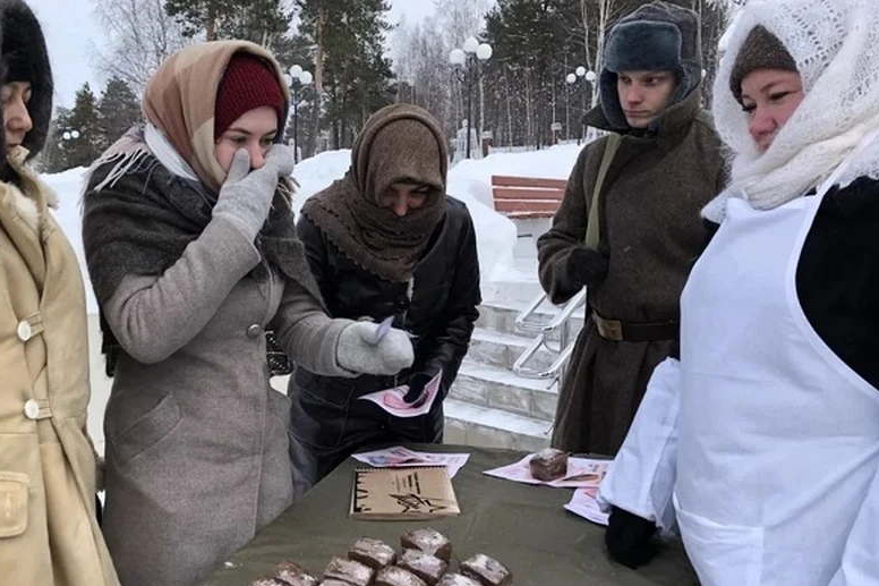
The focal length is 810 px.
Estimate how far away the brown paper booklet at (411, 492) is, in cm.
198.5
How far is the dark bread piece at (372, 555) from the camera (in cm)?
162.7
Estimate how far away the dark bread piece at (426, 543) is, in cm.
169.0
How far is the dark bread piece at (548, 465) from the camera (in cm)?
210.9
